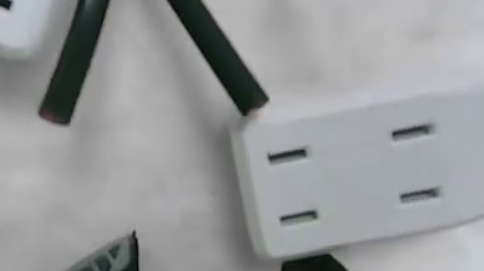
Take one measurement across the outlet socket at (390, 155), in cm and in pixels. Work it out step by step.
Real size ~ 2.9 cm
Opposite edges: (376, 86), (406, 234)
Apparent size = sqrt((406 - 376)**2 + (234 - 86)**2) = 151 px
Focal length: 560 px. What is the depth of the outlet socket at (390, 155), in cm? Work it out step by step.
Depth = focal length * real size / apparent size = 560 * 2.9 / 151 = 10.8 cm
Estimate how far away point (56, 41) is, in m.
0.106
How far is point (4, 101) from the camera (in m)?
0.110
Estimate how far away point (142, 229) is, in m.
0.119
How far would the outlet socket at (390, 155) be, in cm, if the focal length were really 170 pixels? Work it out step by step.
Depth = focal length * real size / apparent size = 170 * 2.9 / 151 = 3.3 cm
